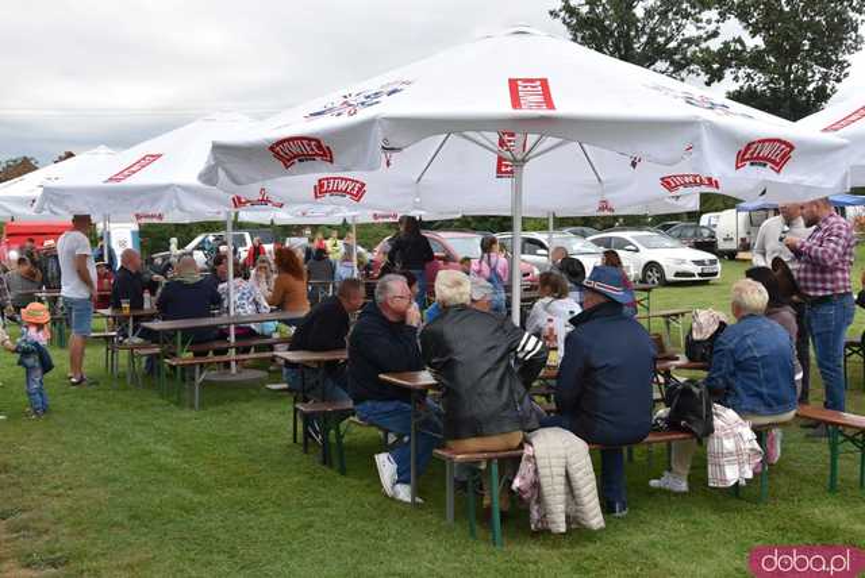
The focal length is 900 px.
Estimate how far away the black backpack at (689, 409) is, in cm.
518.8
